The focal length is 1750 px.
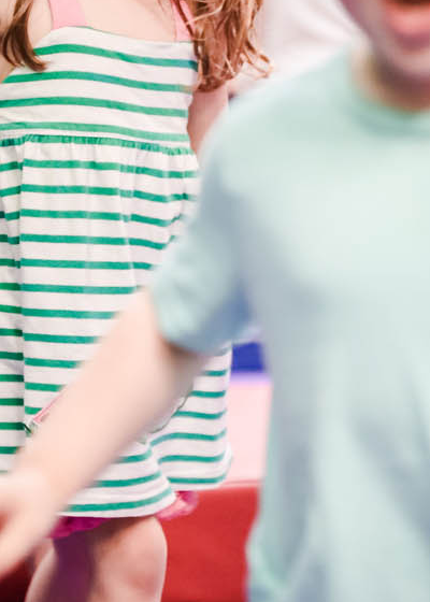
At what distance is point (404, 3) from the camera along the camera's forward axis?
33.1 inches

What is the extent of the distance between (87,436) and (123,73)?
690mm

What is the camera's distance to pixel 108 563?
160cm

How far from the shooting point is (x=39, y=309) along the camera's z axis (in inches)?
61.1

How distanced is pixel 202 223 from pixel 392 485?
18 cm

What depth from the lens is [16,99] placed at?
157 cm

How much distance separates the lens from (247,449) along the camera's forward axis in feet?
7.51

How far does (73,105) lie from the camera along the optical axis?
1556 millimetres

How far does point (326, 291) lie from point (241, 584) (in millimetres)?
1411

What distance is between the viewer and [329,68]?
0.96 meters

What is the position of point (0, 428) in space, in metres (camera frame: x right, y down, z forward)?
(-0.19, 0.11, 1.60)

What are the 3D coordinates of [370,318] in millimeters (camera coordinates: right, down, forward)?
(77, 9, 875)

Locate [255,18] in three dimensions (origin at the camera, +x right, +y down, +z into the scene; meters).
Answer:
(0.04, -0.28, 1.70)

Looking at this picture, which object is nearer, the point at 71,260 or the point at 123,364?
the point at 123,364

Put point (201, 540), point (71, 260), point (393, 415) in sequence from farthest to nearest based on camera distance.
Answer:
point (201, 540)
point (71, 260)
point (393, 415)

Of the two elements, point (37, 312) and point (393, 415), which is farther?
point (37, 312)

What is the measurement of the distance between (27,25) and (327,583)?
0.81 metres

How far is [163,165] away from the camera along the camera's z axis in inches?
62.1

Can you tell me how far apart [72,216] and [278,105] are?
63cm

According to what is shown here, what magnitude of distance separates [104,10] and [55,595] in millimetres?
572

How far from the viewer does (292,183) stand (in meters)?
0.91

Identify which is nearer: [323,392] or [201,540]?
[323,392]

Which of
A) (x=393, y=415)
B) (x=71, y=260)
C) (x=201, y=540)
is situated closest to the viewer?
(x=393, y=415)
